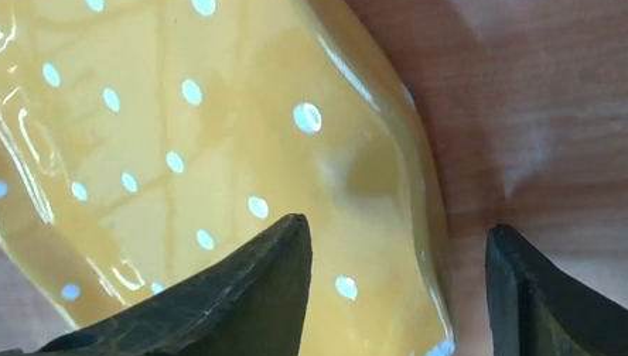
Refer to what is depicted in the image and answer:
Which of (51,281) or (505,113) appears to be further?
(51,281)

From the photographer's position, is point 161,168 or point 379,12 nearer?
point 379,12

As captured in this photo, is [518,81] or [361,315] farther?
[361,315]

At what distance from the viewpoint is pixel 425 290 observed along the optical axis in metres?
0.146

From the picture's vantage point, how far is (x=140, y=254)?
231 mm

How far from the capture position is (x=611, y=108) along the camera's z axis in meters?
0.114

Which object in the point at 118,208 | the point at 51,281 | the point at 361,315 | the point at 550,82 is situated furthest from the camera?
the point at 51,281

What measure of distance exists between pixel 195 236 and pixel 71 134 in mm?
55

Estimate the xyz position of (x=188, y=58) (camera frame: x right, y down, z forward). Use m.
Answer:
(-0.031, -0.031, 0.163)

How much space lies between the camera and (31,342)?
373 millimetres

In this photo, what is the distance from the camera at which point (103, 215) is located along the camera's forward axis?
0.760 feet

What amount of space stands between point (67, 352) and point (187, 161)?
11.5 centimetres

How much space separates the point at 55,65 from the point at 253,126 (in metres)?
0.077

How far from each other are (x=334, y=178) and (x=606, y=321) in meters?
0.086

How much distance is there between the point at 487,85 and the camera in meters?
0.128

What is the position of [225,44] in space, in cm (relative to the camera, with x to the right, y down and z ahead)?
(-2.1, -3.3, 15.3)

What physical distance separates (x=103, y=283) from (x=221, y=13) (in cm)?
14.6

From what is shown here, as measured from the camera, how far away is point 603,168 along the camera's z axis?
0.122m

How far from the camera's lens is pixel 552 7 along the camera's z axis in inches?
4.41

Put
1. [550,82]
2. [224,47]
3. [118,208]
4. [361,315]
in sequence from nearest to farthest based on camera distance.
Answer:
[550,82] < [224,47] < [361,315] < [118,208]

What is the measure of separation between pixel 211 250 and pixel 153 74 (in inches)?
2.38

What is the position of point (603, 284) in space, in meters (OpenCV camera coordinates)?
(0.069, 0.026, 0.136)

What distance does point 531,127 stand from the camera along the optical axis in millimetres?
127
